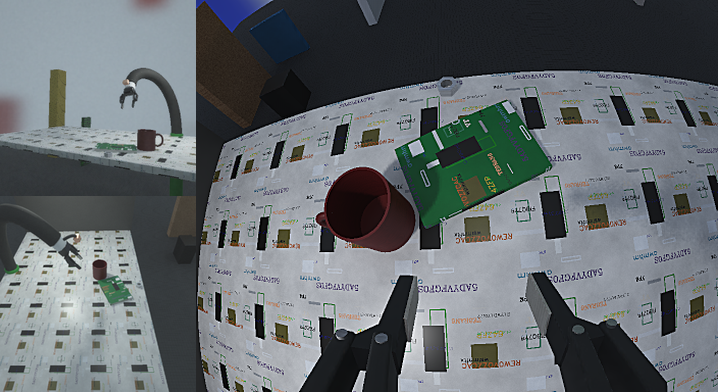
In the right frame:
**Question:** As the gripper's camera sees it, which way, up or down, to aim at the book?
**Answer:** Up

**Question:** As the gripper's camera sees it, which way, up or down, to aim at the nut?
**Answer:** Up

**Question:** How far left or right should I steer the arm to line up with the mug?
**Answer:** 0.141 metres to the left

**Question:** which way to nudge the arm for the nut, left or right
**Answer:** Left

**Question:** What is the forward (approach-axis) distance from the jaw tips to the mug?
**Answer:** 0.243 metres

